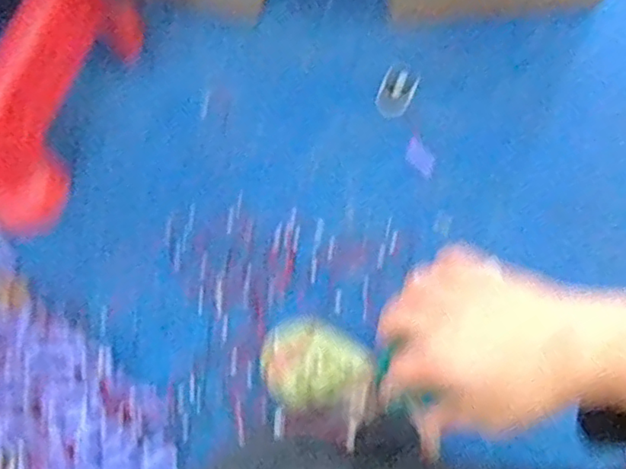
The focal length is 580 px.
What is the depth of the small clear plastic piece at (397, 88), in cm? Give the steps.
Opposite edges: (407, 68), (383, 116)
Actual size ≈ 8.3 cm
Size in the image = √((407 − 383)² + (116 − 68)²) = 54 px
Depth = focal length × actual size / size in the image = 580 × 8.3 / 54 = 89.1 cm
